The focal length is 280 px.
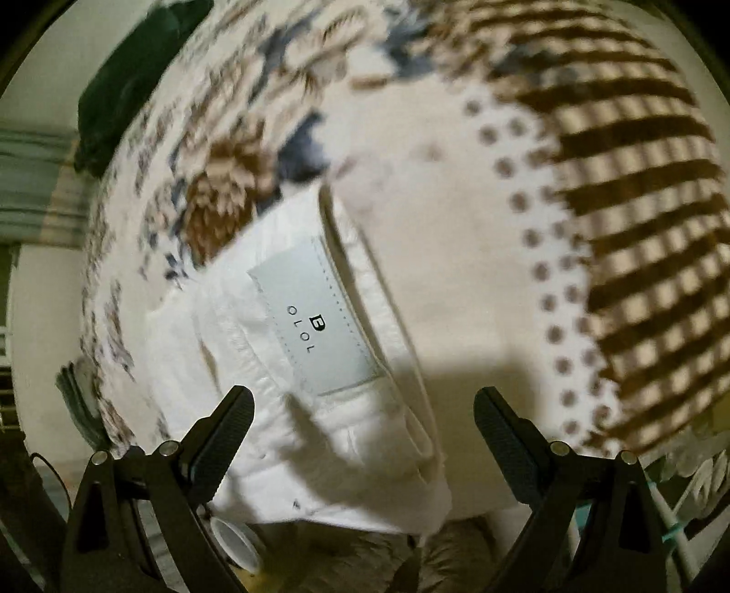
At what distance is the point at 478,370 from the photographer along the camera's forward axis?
18.2cm

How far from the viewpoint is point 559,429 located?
15.6cm

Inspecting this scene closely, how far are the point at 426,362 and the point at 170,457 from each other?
0.172m

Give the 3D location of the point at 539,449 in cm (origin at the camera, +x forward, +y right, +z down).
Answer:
(6.4, 5.2, 4.1)

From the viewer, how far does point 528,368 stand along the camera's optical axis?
16.8 cm

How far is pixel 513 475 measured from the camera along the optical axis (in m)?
0.070

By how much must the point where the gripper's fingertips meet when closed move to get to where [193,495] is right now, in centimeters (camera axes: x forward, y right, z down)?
(-7.6, -4.8, 1.4)

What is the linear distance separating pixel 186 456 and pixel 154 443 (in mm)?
521

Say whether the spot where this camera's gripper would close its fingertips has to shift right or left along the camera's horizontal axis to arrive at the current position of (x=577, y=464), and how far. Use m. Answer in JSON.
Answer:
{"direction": "right", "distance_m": 0.058}

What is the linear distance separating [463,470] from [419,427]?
2.32 inches

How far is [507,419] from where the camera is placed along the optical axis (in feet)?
0.270

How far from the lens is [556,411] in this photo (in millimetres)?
157

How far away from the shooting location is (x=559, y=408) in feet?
0.513

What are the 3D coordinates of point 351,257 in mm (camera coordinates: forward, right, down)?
(201, -10, -39)

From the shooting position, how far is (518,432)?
74mm

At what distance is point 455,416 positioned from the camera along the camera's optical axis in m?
0.187

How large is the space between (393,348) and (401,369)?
0.61 inches

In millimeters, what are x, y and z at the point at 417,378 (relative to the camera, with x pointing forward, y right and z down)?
(189, 37, 47)

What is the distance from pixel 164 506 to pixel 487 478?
218mm
